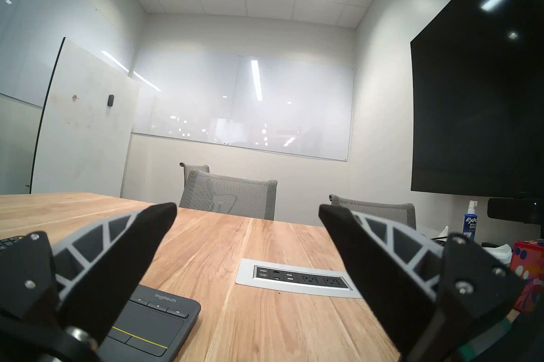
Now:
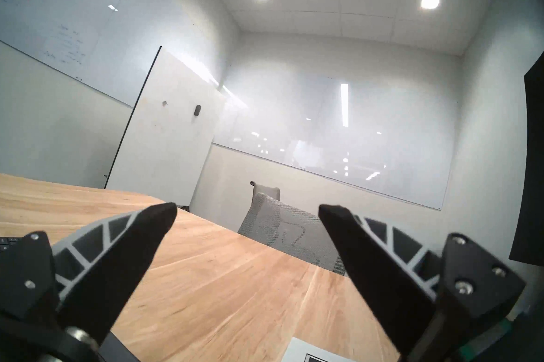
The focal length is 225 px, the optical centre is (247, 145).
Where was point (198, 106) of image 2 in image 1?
[111, 96]
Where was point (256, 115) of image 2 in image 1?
[174, 98]
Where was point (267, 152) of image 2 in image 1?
[191, 133]
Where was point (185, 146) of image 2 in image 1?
[104, 140]
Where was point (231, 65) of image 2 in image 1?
[140, 49]
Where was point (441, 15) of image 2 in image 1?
out of view
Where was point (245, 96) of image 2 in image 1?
[159, 79]
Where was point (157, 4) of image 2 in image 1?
out of view
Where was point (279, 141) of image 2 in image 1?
[201, 121]
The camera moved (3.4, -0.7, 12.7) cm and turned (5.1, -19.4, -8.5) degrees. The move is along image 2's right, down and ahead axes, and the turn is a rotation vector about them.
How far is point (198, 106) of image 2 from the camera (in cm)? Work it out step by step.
Same point in image 1: (111, 96)
Lens distortion: too large to triangulate
Estimated depth ~ 259.8 cm
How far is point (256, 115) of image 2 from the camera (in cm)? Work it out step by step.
Same point in image 1: (174, 98)
Lens distortion: small
Without the rotation = (174, 98) rotated by (-5.1, 19.4, 8.5) degrees = (259, 116)
Parallax in x = 259 - 256 = 3 px, too small to triangulate
Estimated depth ~ 306.2 cm
